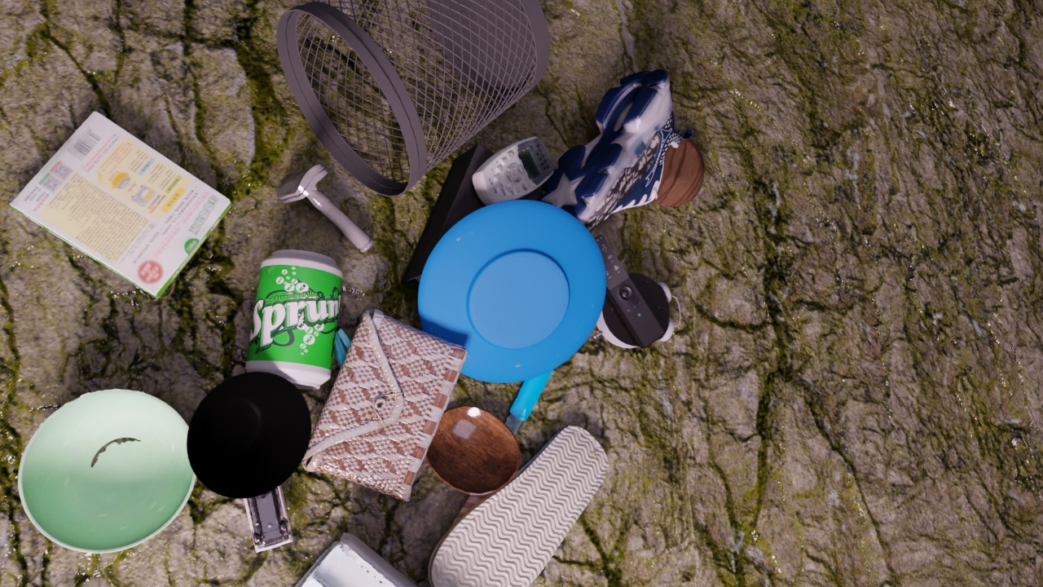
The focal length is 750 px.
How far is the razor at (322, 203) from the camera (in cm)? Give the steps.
Opposite edges: (280, 184), (373, 243)
Physical size parallel to the image plane: about 12.5 cm
Size in pixels = sqrt((373 - 280)^2 + (243 - 184)^2) = 110 px
Distance from the camera = focal length * physical size / size in pixels = 750 * 12.5 / 110 = 85.2 cm
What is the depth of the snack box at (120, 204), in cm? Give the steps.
Opposite edges: (50, 158), (194, 253)
Physical size parallel to the image plane: about 18.6 cm
Size in pixels = sqrt((194 - 50)^2 + (253 - 158)^2) = 173 px
Distance from the camera = focal length * physical size / size in pixels = 750 * 18.6 / 173 = 80.6 cm
